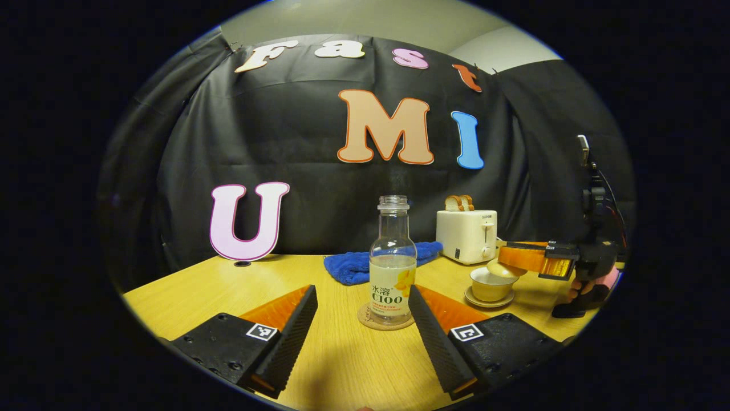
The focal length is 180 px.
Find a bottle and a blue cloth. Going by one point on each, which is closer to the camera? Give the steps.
Bottle: pixel (392, 268), depth ~ 19.3 cm
Blue cloth: pixel (356, 267), depth ~ 38.0 cm
Depths: 19.3 < 38.0
Answer: bottle
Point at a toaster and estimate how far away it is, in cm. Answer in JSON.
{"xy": [466, 235], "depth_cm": 41.1}
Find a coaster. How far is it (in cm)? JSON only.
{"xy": [385, 321], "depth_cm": 20.1}
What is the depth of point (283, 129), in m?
0.534
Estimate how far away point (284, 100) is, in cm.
52.2
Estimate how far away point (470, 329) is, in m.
0.063
